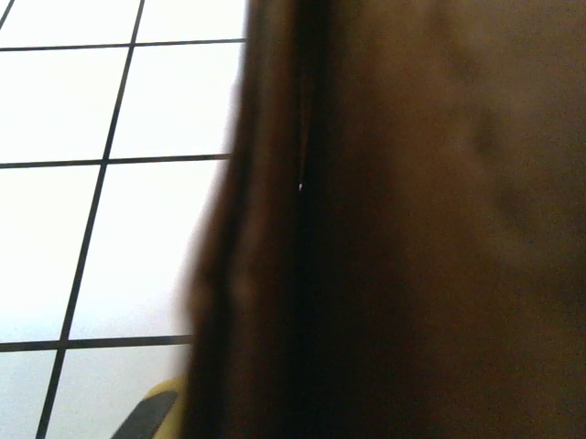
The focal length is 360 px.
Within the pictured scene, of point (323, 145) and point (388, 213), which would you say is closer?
point (388, 213)

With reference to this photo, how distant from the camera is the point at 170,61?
0.797ft

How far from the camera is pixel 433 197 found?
0.16 m

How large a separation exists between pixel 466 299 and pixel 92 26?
0.980ft

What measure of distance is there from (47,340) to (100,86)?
159mm

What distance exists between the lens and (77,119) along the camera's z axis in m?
0.22

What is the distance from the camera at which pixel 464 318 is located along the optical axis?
13.9 centimetres

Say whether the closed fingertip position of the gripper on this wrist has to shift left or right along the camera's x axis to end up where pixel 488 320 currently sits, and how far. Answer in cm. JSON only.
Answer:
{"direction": "right", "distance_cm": 7.5}

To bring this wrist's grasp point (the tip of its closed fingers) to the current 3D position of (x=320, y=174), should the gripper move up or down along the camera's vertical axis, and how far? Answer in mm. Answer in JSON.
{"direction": "up", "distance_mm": 57}

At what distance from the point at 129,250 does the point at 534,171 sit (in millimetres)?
198

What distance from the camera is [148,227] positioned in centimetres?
18.7

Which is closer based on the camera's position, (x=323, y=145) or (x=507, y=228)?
(x=507, y=228)

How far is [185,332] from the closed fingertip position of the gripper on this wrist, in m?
0.09

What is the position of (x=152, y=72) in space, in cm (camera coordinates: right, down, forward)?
(-9.2, -9.9, 23.9)

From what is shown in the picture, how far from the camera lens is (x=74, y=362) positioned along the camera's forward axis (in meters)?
0.16

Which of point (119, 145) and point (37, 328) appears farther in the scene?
point (119, 145)

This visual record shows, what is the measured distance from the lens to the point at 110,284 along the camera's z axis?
0.569 feet

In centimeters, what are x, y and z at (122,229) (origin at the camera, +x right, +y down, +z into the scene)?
(-8.7, 0.4, 18.7)

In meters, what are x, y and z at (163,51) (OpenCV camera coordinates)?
(-0.088, -0.117, 0.248)

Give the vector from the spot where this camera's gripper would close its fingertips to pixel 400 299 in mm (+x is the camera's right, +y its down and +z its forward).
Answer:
(42, -3, 49)

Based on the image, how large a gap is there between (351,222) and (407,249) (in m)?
0.03

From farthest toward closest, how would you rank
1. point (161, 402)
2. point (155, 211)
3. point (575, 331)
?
point (155, 211)
point (575, 331)
point (161, 402)

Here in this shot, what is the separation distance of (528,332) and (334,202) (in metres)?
0.09

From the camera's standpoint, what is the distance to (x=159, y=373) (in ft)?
0.51

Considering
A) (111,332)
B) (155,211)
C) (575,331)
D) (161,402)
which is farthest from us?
(155,211)

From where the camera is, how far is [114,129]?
217mm

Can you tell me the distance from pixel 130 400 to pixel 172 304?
0.04 metres
